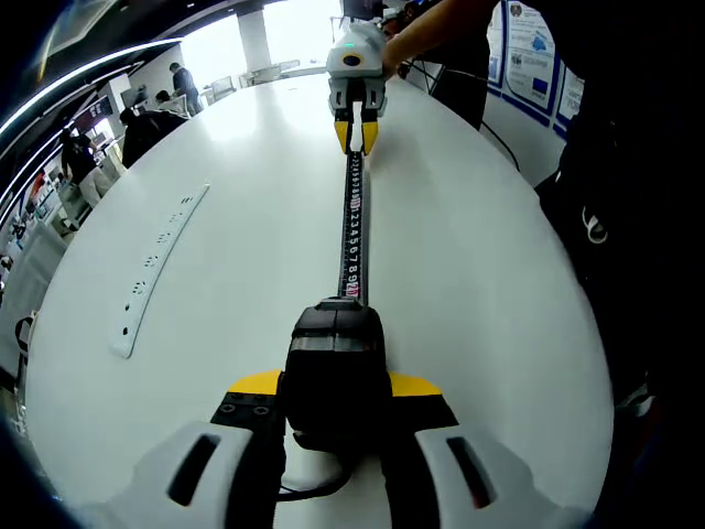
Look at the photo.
- what is distance of the point at (312,326) to the camera
In centimeters, please. Round it. Number only.
= 10
- what is distance of the point at (331,236) to the camera
In centimeters, please. Round it. Number only.
= 24
- what is distance of the point at (340,75) to the camera
In centimeters, please. Round it. Number only.
= 25
